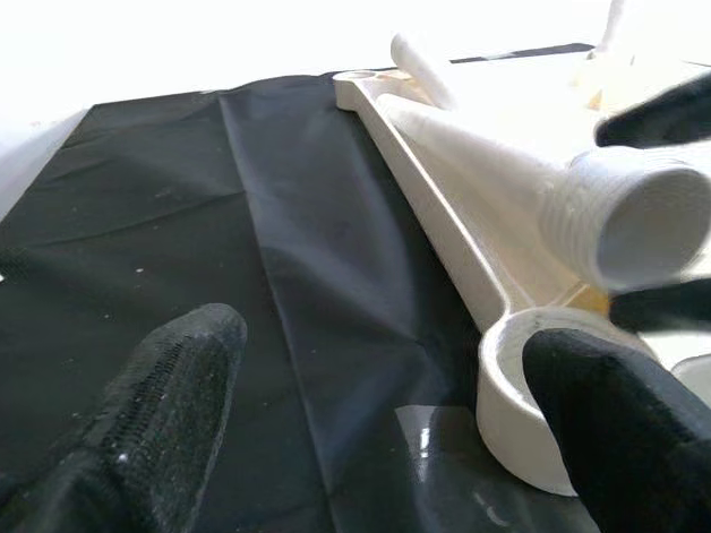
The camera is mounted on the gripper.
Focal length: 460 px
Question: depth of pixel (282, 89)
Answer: 24.6 inches

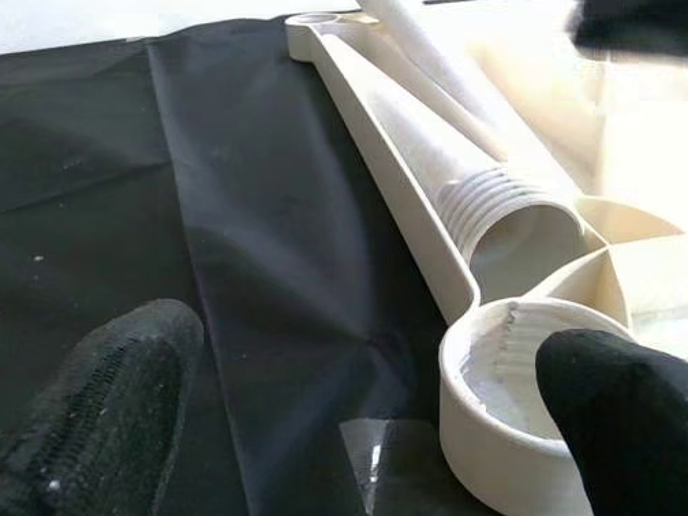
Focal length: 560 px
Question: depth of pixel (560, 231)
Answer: 8.9 inches

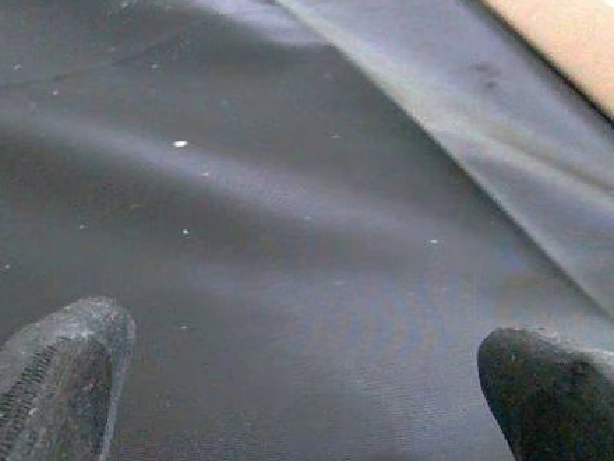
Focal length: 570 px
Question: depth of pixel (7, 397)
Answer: 2.5 inches

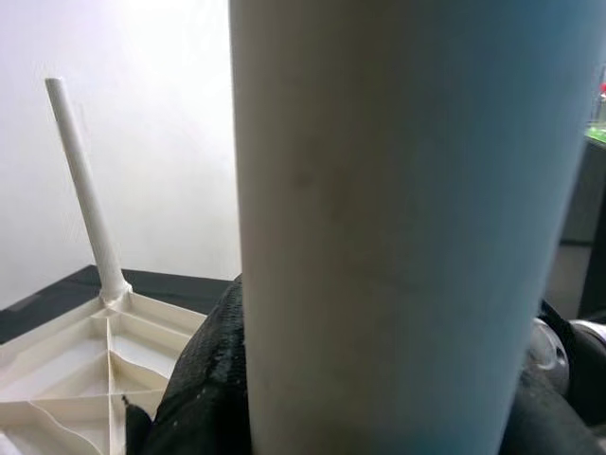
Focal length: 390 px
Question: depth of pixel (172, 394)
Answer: 2.6 inches

